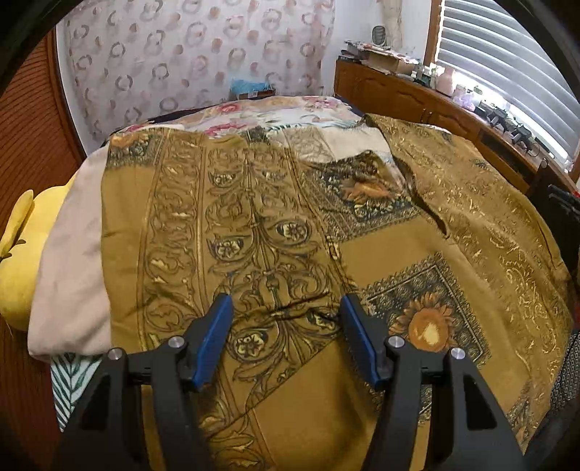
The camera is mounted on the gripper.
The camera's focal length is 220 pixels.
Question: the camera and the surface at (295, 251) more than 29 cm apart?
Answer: No

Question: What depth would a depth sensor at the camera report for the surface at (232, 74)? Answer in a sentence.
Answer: The z-distance from the camera to the surface at (232, 74) is 143.5 cm.

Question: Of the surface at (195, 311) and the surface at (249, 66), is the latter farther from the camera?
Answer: Yes

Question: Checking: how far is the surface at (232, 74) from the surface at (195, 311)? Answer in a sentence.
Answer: Taking depth into account, the surface at (232, 74) and the surface at (195, 311) are 198.0 cm apart.

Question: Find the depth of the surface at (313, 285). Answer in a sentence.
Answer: The camera sees the surface at (313, 285) at a depth of 13.2 cm.

